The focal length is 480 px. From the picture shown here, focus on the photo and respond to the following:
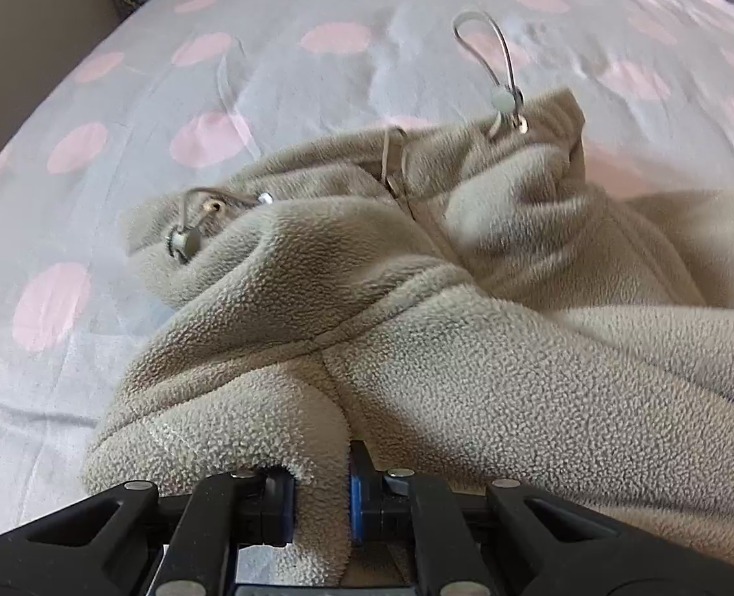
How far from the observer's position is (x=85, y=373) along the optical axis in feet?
0.808

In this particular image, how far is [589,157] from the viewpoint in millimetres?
322

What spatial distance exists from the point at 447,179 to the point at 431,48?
0.281m

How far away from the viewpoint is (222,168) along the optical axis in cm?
33.2

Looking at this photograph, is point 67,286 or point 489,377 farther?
point 67,286

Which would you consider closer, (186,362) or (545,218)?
(186,362)

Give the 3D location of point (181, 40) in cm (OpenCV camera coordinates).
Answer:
(-20.9, -30.7, 48.0)

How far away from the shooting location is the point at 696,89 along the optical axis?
15.44 inches

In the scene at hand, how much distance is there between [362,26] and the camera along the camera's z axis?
0.449m

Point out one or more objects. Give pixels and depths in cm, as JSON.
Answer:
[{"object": "fleece jacket", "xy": [484, 371], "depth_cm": 13.1}]

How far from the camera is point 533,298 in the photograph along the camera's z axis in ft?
0.560

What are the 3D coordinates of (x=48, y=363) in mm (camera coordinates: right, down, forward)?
(-197, 38, 252)

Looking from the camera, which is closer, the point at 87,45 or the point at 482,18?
the point at 482,18

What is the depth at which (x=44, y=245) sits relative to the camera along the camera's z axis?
1.019ft

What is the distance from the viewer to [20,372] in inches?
9.80

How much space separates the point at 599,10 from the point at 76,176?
0.622m

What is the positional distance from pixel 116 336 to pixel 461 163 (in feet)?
0.699
